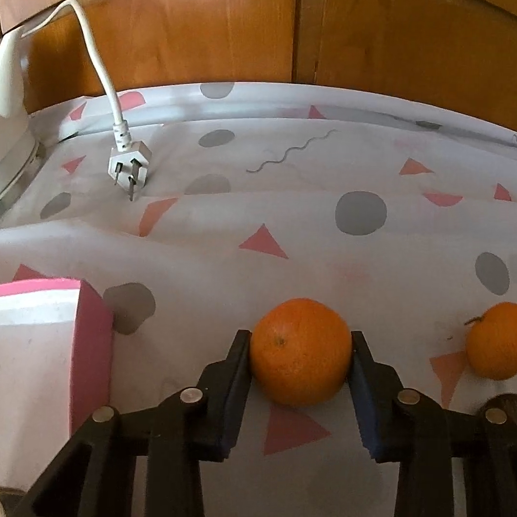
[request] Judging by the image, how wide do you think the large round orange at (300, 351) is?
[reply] 3.6 centimeters
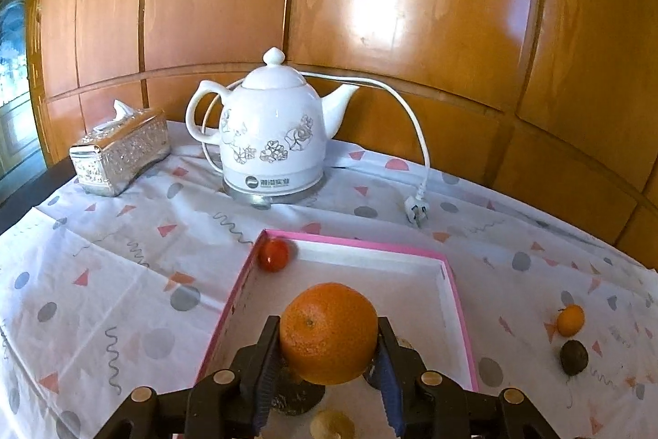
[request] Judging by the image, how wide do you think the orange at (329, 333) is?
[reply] 3.7 centimeters
